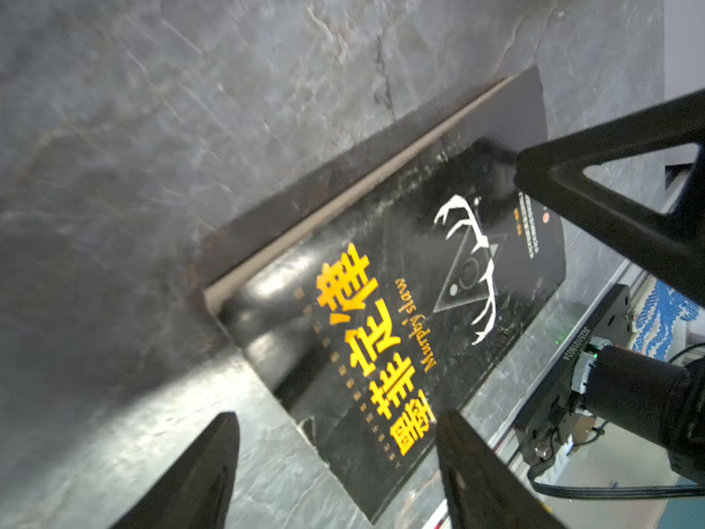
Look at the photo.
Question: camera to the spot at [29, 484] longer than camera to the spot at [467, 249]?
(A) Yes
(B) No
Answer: (B) No

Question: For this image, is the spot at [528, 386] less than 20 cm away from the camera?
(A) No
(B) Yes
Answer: (A) No

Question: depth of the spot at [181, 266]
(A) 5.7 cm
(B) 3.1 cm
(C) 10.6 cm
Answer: (C) 10.6 cm

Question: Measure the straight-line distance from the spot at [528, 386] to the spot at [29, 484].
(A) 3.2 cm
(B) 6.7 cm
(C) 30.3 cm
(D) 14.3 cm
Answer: (C) 30.3 cm

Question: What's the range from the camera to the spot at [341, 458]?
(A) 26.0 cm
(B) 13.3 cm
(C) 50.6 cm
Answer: (B) 13.3 cm

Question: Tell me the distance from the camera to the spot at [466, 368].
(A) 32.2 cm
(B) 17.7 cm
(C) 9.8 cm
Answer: (B) 17.7 cm

